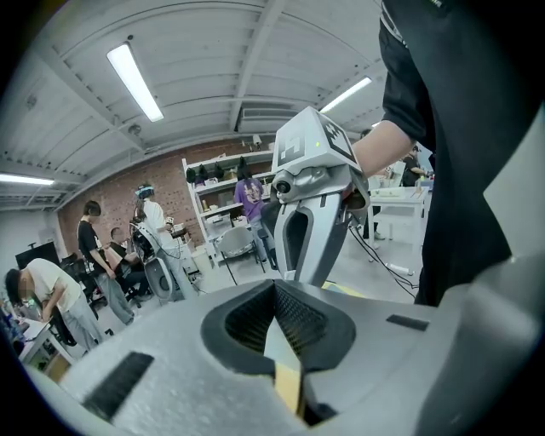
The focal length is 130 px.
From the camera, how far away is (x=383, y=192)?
3.830 ft

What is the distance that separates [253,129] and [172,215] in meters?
2.694

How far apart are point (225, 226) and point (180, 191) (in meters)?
1.399

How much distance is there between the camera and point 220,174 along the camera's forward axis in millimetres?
2170

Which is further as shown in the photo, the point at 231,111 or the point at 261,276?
the point at 231,111

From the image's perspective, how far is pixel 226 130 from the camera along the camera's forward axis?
103.51 inches

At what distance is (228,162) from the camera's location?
7.397 feet

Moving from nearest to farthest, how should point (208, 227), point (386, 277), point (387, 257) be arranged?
point (386, 277)
point (387, 257)
point (208, 227)

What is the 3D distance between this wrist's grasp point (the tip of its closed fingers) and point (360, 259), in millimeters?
1908

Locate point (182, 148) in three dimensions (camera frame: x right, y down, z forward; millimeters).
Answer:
(-2022, -1531, 2338)

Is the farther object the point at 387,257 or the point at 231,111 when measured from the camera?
the point at 231,111

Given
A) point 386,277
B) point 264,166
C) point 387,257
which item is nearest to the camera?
point 386,277

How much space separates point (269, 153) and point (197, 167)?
143.1cm

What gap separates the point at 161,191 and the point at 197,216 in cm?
126.4

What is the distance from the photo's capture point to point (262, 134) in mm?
2930

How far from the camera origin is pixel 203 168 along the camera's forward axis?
1993 millimetres

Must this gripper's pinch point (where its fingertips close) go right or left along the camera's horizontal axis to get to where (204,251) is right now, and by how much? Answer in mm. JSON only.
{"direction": "left", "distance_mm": 1259}

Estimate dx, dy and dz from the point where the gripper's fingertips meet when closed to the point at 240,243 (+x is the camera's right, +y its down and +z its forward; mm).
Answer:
(-430, 295, 1527)

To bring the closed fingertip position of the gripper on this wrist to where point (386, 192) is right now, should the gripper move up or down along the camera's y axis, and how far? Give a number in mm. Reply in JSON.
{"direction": "up", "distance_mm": 325}

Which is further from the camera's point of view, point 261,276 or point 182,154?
point 182,154

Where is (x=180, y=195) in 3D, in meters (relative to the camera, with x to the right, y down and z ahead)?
(-1.999, -0.463, 2.435)

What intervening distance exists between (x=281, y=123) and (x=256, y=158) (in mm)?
1127

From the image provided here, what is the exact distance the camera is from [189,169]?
74.06 inches

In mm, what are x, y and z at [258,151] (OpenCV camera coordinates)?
(-319, -1464, 2675)

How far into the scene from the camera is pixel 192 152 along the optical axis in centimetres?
244.1

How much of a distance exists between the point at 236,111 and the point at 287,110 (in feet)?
3.557

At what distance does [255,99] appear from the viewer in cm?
173.8
